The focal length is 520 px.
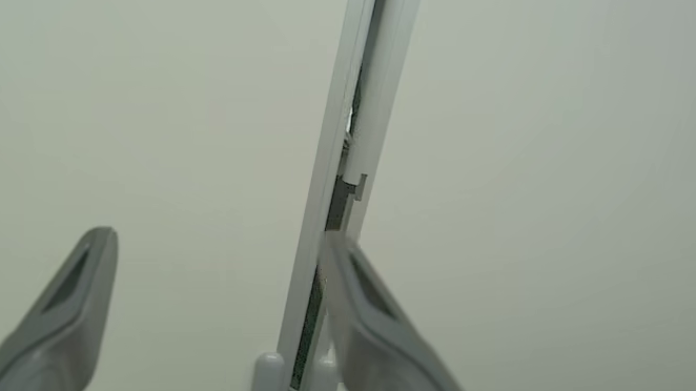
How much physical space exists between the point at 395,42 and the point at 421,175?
162mm

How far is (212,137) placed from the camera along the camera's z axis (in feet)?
1.917

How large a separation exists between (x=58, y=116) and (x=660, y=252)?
0.810 meters

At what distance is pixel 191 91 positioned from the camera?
1.847ft

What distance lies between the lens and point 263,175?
615 millimetres

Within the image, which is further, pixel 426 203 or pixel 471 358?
pixel 471 358

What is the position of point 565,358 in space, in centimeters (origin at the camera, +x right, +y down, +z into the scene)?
(30.8, 23.9, 82.5)

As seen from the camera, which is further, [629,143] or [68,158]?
[629,143]

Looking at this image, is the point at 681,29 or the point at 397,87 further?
the point at 681,29

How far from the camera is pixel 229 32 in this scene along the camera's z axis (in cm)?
55.8

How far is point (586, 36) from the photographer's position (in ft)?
2.224

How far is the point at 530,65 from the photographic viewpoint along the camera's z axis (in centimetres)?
66.9

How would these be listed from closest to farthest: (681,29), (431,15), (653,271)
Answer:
(431,15)
(681,29)
(653,271)

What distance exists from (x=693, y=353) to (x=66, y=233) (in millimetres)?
928

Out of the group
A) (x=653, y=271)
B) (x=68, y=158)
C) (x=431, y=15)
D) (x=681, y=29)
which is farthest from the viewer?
(x=653, y=271)

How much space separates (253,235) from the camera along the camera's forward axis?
634 millimetres

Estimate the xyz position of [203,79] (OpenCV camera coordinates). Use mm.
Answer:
(-160, -131, 563)

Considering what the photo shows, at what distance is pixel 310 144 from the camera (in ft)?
2.041

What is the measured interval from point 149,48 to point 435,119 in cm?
34.3

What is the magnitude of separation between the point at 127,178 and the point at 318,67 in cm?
25.4

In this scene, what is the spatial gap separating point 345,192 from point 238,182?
5.34 inches

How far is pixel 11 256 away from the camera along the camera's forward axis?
0.548 meters

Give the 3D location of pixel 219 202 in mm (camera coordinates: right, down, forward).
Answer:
(-154, 8, 608)
